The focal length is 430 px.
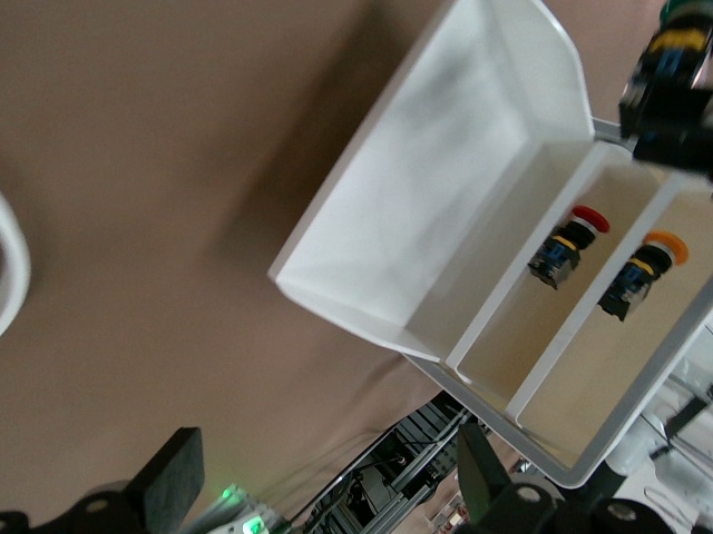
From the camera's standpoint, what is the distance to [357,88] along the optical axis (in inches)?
14.48

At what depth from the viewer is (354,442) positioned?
2.441 ft

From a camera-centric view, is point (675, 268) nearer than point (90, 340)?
No

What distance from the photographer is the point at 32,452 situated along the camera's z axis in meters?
0.338

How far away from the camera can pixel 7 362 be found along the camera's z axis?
291mm

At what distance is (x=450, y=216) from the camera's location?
0.411 m

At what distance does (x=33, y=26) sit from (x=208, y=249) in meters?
0.177

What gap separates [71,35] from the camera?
0.228 m

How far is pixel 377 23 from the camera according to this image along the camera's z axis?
1.144 ft

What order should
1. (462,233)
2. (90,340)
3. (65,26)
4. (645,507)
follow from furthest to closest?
(462,233), (90,340), (65,26), (645,507)

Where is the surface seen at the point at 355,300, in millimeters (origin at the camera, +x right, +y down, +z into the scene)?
(-4, 26, 391)

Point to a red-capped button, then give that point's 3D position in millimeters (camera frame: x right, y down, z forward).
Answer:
(568,239), at (191, -29, 393)

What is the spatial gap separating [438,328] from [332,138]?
0.211m

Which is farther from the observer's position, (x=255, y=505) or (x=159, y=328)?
(x=255, y=505)

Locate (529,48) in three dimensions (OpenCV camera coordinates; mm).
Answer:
(121, -159, 305)

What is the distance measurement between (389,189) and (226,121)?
0.436 feet

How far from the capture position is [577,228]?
0.397 meters

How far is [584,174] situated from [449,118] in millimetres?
136
